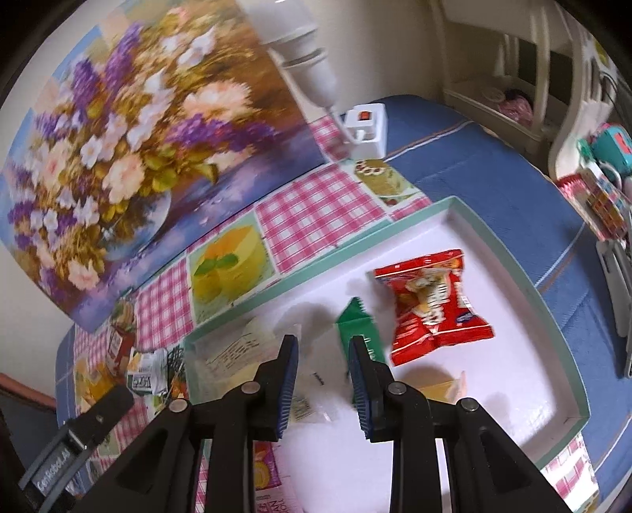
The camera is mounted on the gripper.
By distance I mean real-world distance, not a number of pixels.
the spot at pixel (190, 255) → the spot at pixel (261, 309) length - 0.17 metres.
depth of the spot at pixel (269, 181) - 0.30 metres.
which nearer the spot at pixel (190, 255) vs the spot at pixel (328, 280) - The spot at pixel (328, 280).
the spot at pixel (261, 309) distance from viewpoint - 0.22 metres.
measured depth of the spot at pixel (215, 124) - 0.23 metres.
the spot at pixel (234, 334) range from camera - 0.22 metres.
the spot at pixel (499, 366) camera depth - 0.14 metres.
